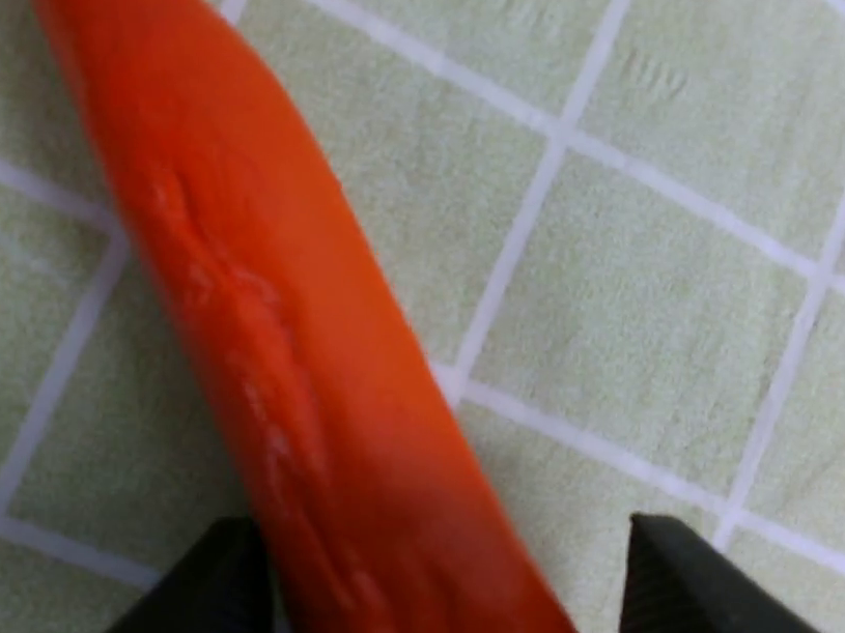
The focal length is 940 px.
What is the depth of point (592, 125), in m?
0.134
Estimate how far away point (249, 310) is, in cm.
9.9
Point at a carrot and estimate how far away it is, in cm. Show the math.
Location: (431, 621)
Opposite edges: (202, 386), (389, 288)
Size in pixels = √((389 − 202)² + (386 − 288)²) = 211 px
True size ≈ 2.4 cm
Distance from the camera = focal length × true size / size in pixels = 940 × 2.4 / 211 = 10.7 cm
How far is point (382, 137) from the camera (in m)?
0.126
